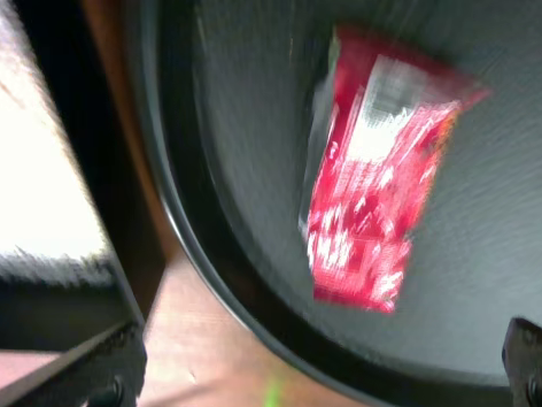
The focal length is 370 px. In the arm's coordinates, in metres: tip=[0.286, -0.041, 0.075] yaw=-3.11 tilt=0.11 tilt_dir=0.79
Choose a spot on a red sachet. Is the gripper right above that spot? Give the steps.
Red sachet: pixel (378, 173)
Going straight down, the gripper lands at: (339, 205)
Gap right in the image: about 0.014 m
Gap up in the image: about 0.016 m
Image right, in the arm's axes = (cos(yaw), sin(yaw)) = (cos(-3.11), sin(-3.11)) = (-1.000, -0.032)
Image up, in the arm's axes = (-sin(yaw), cos(yaw)) = (0.032, -1.000)
Move = gap right * image right + gap up * image up = 0.014 * (-1.000, -0.032) + 0.016 * (0.032, -1.000) = (-0.013, -0.016) m
Goal = tip + move = (0.286, -0.041) + (-0.013, -0.016) = (0.273, -0.057) m
Distance to move = sqrt((-0.013)^2 + (-0.016)^2) = 0.021 m
Lined up (within 0.02 m)? 0.021 >= 0.02, so no
